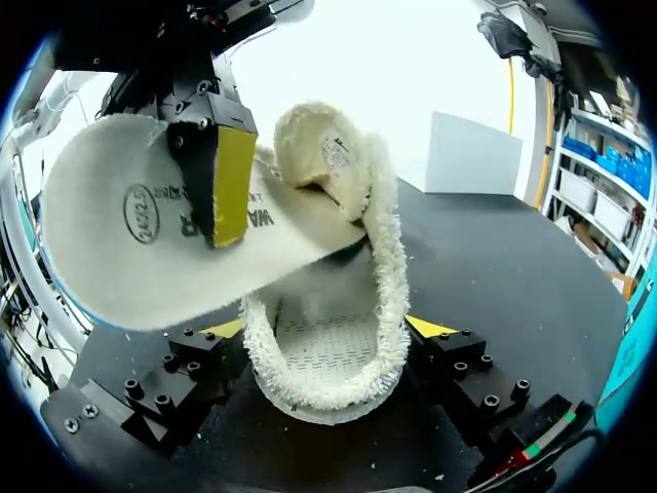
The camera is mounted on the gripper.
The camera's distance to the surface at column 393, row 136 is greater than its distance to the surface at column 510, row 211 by 0.120 metres.
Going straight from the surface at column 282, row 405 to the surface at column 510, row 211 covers 0.425 metres.
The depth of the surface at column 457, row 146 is 0.297 metres.
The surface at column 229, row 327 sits 0.092 metres from the camera.
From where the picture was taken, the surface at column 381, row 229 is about 0.096 metres away.
